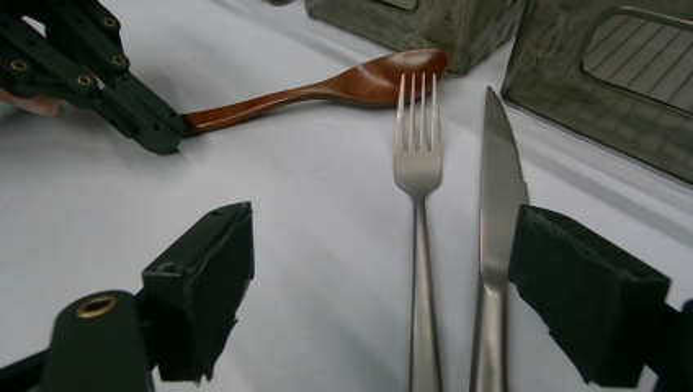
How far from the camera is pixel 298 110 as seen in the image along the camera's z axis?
0.215 metres

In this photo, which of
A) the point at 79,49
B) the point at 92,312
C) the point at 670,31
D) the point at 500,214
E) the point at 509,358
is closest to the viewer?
the point at 92,312

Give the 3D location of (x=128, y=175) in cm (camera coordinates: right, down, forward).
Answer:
(-12.1, -1.2, 19.7)

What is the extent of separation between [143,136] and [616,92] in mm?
229

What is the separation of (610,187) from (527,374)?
0.313ft

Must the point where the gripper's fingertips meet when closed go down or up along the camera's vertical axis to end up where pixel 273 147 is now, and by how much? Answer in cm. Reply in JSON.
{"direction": "up", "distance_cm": 3.6}

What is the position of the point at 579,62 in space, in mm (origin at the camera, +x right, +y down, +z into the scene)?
(104, -60, 157)

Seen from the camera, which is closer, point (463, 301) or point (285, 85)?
point (463, 301)

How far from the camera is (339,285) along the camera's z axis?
144 millimetres

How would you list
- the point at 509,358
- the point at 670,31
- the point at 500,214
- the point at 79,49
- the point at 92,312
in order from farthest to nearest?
1. the point at 670,31
2. the point at 79,49
3. the point at 500,214
4. the point at 509,358
5. the point at 92,312

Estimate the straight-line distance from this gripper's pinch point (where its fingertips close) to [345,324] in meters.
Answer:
0.047

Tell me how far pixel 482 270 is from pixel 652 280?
3.13 inches

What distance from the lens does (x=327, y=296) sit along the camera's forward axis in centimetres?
14.2

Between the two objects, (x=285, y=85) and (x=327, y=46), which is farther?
(x=327, y=46)

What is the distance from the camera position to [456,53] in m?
0.205

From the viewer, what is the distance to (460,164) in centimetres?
17.6

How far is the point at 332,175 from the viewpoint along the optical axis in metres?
0.180

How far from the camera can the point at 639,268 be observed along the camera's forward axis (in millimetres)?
63

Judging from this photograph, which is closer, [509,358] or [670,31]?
[509,358]

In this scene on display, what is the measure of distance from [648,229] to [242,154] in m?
0.192

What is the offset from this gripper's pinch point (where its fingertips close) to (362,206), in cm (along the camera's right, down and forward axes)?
(-0.1, -0.4, 5.4)

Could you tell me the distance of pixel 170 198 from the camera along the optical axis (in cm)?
18.3

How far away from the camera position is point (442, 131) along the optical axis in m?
0.191

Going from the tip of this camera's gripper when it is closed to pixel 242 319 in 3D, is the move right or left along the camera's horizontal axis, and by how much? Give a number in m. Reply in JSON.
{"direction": "left", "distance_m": 0.050}

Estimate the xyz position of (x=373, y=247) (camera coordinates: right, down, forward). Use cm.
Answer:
(1.2, 2.2, 15.3)

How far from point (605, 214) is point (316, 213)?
0.126m

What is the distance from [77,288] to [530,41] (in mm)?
238
